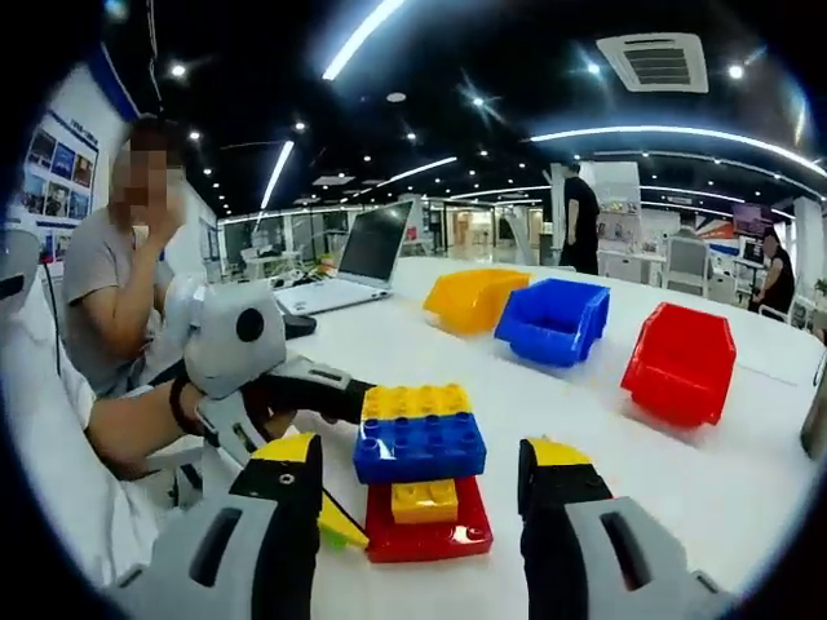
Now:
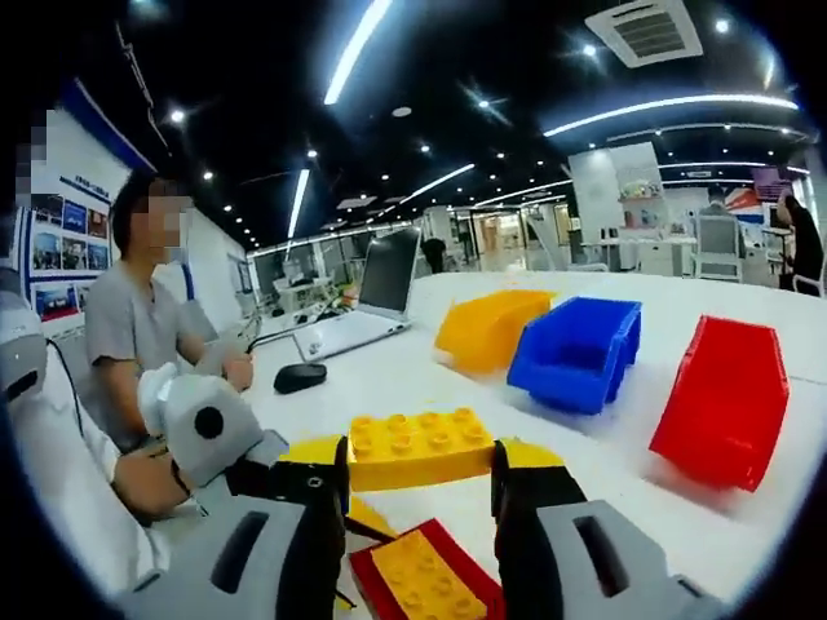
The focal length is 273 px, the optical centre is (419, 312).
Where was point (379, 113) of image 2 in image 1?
[374, 95]
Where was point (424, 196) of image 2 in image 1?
[402, 183]
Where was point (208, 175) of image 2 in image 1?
[195, 135]
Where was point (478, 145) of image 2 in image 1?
[465, 140]
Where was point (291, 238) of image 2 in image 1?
[263, 209]
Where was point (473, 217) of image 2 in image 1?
[446, 209]
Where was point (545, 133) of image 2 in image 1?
[533, 138]
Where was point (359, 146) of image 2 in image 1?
[348, 125]
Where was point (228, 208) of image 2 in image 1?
[207, 172]
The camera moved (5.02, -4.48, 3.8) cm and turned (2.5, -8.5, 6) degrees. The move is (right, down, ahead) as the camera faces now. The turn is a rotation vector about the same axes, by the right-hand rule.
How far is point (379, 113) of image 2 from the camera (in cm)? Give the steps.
Match in image 1: (374, 95)
Lens distortion: too large to triangulate
Depth by eye: about 254.3 cm
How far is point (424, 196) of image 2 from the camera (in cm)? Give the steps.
Match in image 1: (402, 183)
Lens distortion: too large to triangulate
Depth by eye: about 514.1 cm
